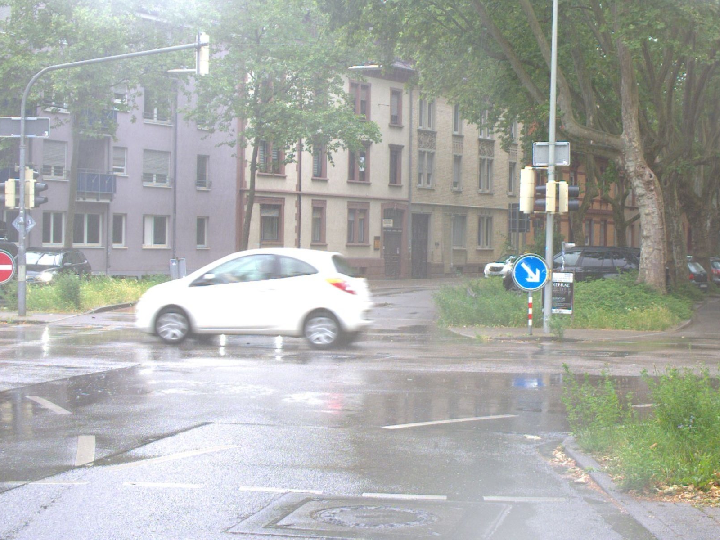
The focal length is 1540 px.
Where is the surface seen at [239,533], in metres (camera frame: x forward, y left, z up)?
(7.90, 0.62, -1.34)

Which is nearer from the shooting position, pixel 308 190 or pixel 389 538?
pixel 389 538

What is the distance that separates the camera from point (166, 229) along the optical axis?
2674 inches

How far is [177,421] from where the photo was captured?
12501 millimetres

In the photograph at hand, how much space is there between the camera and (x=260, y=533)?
800 cm

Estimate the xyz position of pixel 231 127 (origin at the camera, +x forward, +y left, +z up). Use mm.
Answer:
(71524, 5964, 6582)

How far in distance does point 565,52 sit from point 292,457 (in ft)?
93.6

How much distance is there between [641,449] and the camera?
1068 centimetres

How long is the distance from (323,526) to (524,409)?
64.4 feet

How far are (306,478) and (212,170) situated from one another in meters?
61.2

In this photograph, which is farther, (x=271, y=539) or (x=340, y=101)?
(x=340, y=101)

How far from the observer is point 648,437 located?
1089 centimetres

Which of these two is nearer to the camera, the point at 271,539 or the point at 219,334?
the point at 271,539

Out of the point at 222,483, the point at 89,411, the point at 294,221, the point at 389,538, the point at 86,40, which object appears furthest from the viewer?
the point at 294,221

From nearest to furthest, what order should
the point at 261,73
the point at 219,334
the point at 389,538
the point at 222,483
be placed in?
the point at 389,538
the point at 222,483
the point at 219,334
the point at 261,73

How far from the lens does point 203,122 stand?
69.6 meters

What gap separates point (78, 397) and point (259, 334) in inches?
331

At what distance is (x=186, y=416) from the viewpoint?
12.9 metres

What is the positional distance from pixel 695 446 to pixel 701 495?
47.3 inches

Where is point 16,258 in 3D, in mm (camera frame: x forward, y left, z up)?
(29900, 6675, 231)

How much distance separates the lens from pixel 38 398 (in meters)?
29.9

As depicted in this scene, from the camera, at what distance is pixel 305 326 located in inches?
895

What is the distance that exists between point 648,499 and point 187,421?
4.49 metres
